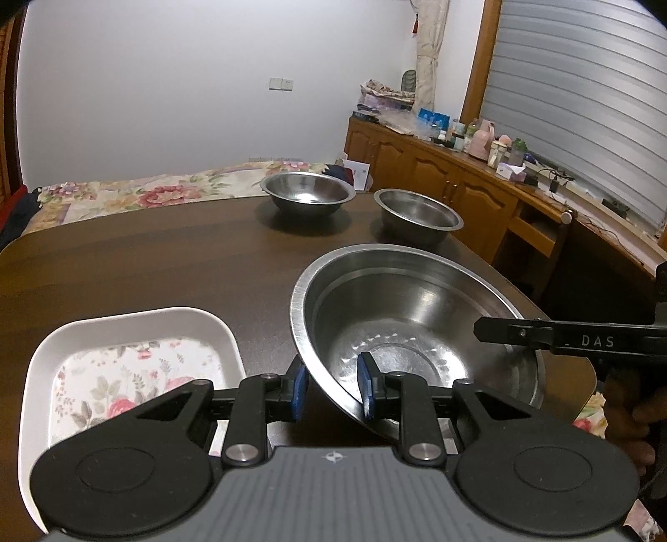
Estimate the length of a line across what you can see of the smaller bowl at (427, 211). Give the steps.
Physical size ≈ 10.0 cm
Edges: (377, 203), (450, 232)
Apparent size = √((450 - 377)² + (232 - 203)²) = 79 px
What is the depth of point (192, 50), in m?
1.366
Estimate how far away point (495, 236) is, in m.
1.291
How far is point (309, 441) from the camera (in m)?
0.170
